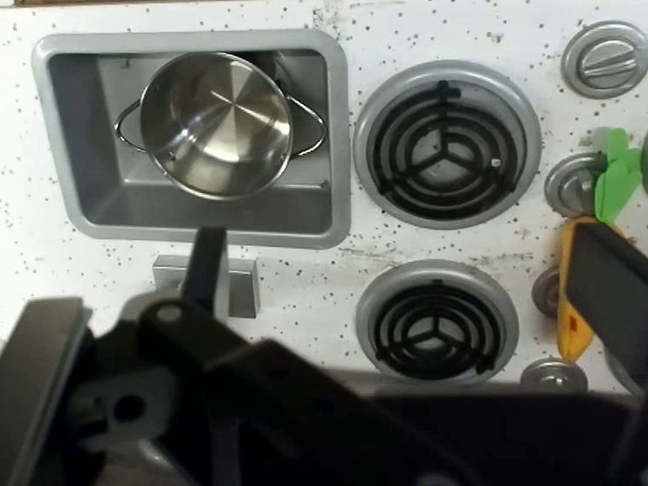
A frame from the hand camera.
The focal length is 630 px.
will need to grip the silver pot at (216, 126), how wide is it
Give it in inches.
around 5.1 inches
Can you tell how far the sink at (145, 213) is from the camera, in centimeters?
around 57.0 centimeters
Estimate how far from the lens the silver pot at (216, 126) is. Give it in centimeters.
around 52.2 centimeters
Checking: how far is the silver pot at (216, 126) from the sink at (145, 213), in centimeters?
around 11.3 centimeters
